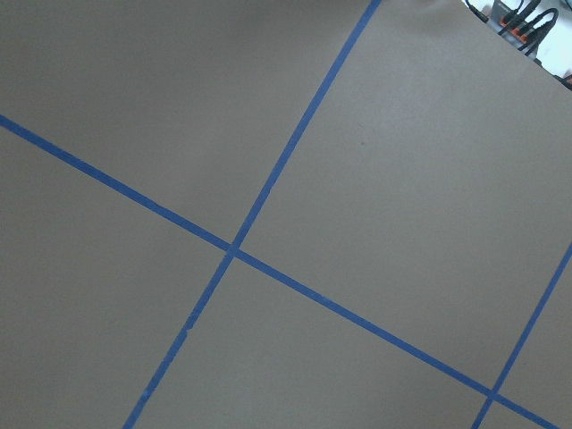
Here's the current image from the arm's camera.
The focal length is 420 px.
<question>Need depth of the surface at column 134, row 356 from the camera. Give it in millimetres. Reply in plain English.</question>
<answer>Depth: 458 millimetres.</answer>
<question>Find the depth of the surface at column 446, row 415. Give it in millimetres. Reply in plain English.</question>
<answer>Looks like 536 millimetres.</answer>
<question>Estimate the distance that separates the surface at column 372, row 81 and the surface at column 467, row 247. Give it in millimetres. Reply in plain English.</question>
<answer>About 240 millimetres, straight-line.</answer>
<question>I'd like the distance from the camera to the surface at column 372, row 81. Give it in millimetres. Reply in plain English.</question>
<answer>Looks like 497 millimetres.</answer>
<question>which one is more distant the surface at column 457, row 111 or the surface at column 147, row 51
Reply in plain English.</question>
<answer>The surface at column 457, row 111, it's more distant.</answer>
<question>Estimate how far from the lens the surface at column 467, row 247 is. Give it in millimetres. Reply in plain English.</question>
<answer>I'd say 530 millimetres.</answer>
<question>What's the distance from my viewpoint to the surface at column 34, row 356 (millimetres)? Reply in plain English.</question>
<answer>Roughly 439 millimetres from the viewpoint.</answer>
